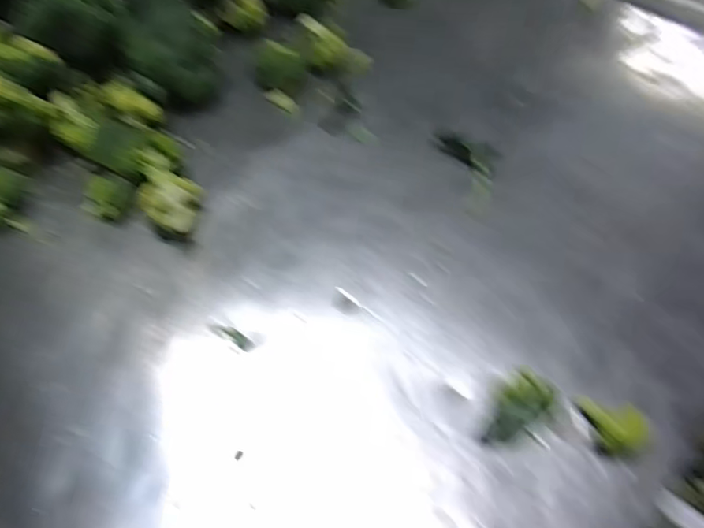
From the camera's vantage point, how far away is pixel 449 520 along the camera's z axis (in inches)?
17.83

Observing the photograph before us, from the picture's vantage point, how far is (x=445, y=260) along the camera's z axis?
1.921ft

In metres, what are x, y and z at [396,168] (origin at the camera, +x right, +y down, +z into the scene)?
(0.050, -0.113, 0.648)

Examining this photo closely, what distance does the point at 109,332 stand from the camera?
0.52 meters

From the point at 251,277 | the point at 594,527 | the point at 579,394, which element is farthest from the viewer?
the point at 251,277

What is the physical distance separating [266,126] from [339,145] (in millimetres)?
100

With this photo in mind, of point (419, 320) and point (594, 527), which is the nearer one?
point (594, 527)

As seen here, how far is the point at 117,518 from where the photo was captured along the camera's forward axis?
44.5 cm

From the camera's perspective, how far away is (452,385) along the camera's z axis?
51.6 cm

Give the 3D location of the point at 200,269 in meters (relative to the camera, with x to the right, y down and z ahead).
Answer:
(-0.164, 0.005, 0.567)

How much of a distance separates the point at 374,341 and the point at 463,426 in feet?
0.37

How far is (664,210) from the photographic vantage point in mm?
642

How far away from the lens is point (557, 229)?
0.61m

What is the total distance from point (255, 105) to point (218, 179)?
0.436 feet

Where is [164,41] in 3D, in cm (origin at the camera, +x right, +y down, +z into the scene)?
(-23.1, -27.4, 64.0)

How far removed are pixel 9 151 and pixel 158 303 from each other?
28.1cm

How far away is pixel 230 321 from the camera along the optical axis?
534mm

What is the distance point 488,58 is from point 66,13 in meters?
0.60

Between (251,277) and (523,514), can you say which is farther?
(251,277)

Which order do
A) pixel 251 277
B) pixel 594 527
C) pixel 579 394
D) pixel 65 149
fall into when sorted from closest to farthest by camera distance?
pixel 594 527 → pixel 579 394 → pixel 251 277 → pixel 65 149

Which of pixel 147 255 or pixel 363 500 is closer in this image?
pixel 363 500

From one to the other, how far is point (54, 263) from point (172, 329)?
0.17 m

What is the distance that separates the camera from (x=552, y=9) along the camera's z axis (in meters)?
0.85
